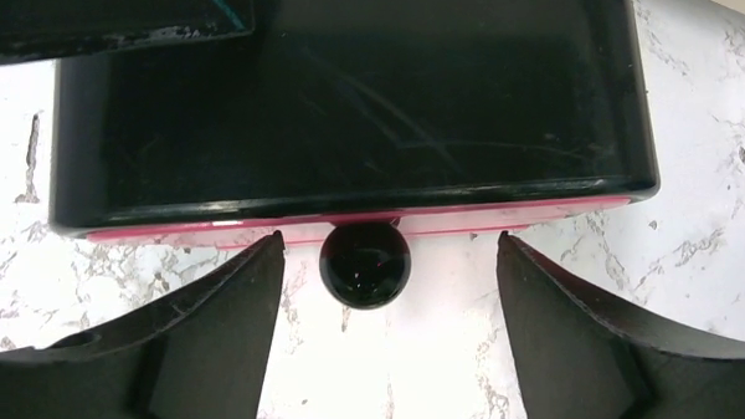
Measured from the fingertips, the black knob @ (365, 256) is 0.010 meters away.
